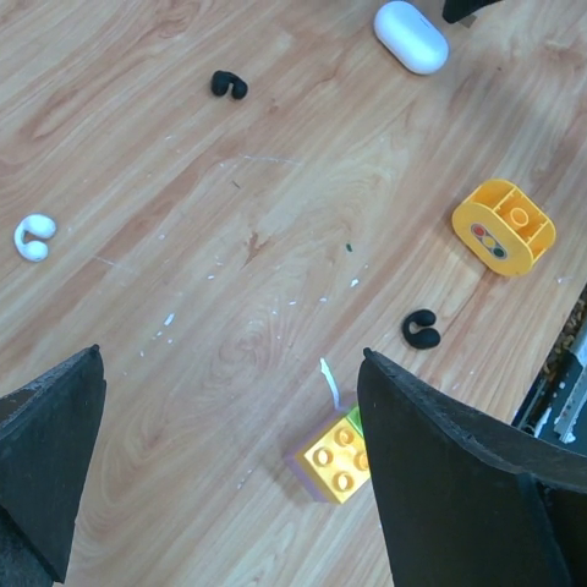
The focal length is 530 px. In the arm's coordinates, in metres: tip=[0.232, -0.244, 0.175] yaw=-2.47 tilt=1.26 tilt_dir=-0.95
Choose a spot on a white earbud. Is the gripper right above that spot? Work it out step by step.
White earbud: at (33, 236)
Where the gripper would land: (180, 431)
Error right in the image ≈ -0.094 m
Error up in the image ≈ 0.109 m
Image right, in the arm's axes = (cos(yaw), sin(yaw)) = (cos(-2.47), sin(-2.47)) = (-0.783, -0.622)
Image up, in the arm's axes = (-sin(yaw), cos(yaw)) = (0.622, -0.783)
Move = error right × image right + error up × image up = -0.094 × (-0.783, -0.622) + 0.109 × (0.622, -0.783) = (0.141, -0.027) m
Target = tip + move = (0.232, -0.244) + (0.141, -0.027) = (0.373, -0.271) m
Distance to move = √(0.141² + (-0.027)²) = 0.144 m
Lined up (within 0.02 m)? 0.144 ≥ 0.02, so no
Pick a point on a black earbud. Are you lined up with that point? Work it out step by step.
Black earbud: at (229, 84)
Where the gripper would land: (180, 431)
Error right in the image ≈ 0.022 m
Error up in the image ≈ 0.238 m
Image right, in the arm's axes = (cos(yaw), sin(yaw)) = (cos(-2.47), sin(-2.47)) = (-0.783, -0.622)
Image up, in the arm's axes = (-sin(yaw), cos(yaw)) = (0.622, -0.783)
Move = error right × image right + error up × image up = 0.022 × (-0.783, -0.622) + 0.238 × (0.622, -0.783) = (0.131, -0.200) m
Target = tip + move = (0.232, -0.244) + (0.131, -0.200) = (0.363, -0.444) m
Distance to move = √(0.131² + (-0.200)²) = 0.239 m
Lined up (within 0.02 m)? 0.239 ≥ 0.02, so no
